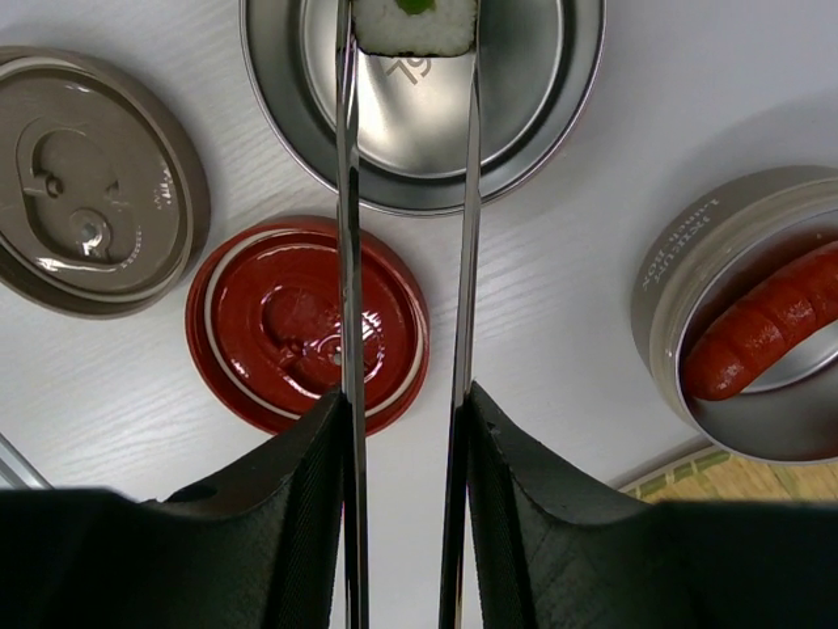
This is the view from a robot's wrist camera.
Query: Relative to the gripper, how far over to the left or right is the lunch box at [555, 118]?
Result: 50 mm to the right
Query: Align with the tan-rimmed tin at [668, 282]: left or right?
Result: right
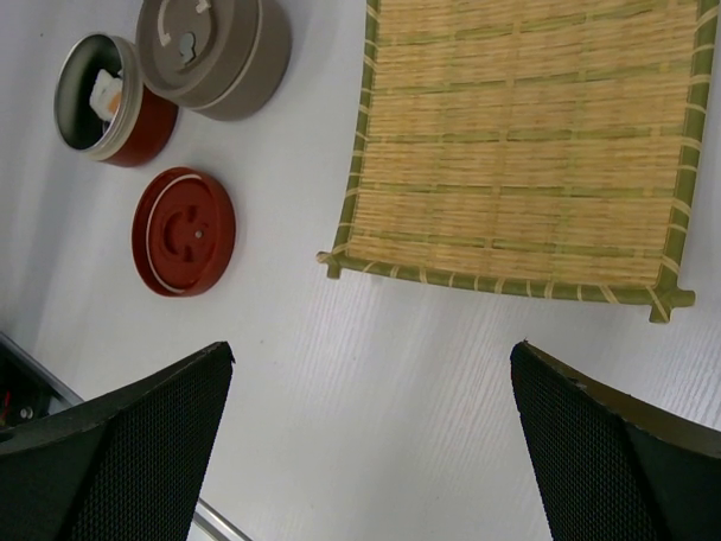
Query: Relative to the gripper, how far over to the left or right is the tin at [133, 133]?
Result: 217 mm to the left
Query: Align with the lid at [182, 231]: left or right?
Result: left
